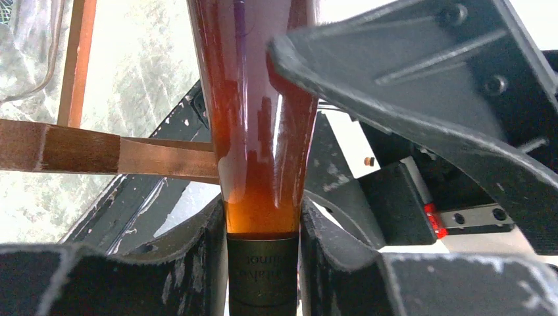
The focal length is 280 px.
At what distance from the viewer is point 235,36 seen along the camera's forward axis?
0.10m

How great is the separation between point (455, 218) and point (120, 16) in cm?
43.3

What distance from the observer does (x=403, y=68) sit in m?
0.10

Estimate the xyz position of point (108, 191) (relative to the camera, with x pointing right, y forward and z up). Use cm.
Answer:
(-22.6, 37.4, -4.2)

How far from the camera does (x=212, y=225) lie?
0.312 feet

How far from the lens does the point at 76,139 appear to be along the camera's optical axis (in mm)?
92

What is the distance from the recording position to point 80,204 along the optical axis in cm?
34.4

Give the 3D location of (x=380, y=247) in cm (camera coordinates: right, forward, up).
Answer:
(6.6, 18.3, -5.7)

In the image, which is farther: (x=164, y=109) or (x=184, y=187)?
(x=184, y=187)

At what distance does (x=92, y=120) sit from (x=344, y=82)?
0.36 meters

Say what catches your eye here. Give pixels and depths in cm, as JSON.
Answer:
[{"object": "amber shoulder", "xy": [253, 118], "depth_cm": 10.0}]

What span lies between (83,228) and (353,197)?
13.35 inches

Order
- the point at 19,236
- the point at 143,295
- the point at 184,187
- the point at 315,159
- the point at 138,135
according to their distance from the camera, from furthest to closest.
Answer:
the point at 184,187 > the point at 138,135 > the point at 19,236 > the point at 315,159 > the point at 143,295

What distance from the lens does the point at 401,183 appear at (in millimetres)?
164

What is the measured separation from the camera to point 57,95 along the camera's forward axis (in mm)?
312

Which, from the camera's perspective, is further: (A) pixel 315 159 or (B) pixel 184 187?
(B) pixel 184 187

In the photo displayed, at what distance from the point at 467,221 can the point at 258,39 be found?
136mm

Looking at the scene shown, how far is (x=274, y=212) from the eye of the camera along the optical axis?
108 millimetres
